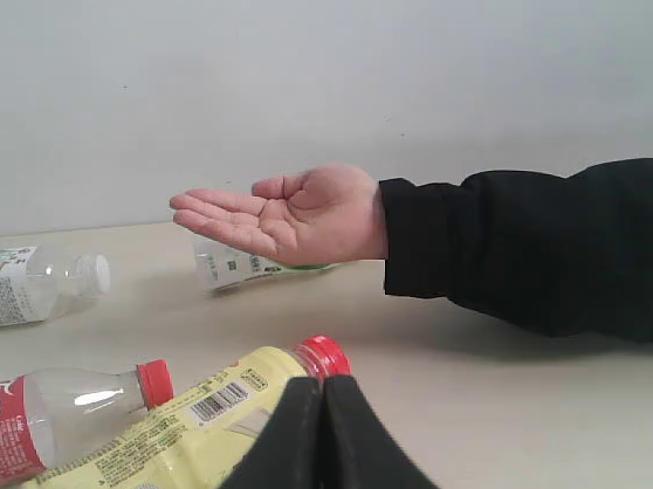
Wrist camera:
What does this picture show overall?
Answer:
An open hand in a black sleeve reaches palm up over a pale surface where several plastic bottles lie on their sides, with a dark gripper in the foreground.
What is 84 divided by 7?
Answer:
12
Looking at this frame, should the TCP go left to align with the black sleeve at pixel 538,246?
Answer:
no
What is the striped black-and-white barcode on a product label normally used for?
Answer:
It is scanned to identify the product, such as at a shop checkout.
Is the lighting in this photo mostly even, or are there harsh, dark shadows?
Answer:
Mostly even, soft lighting
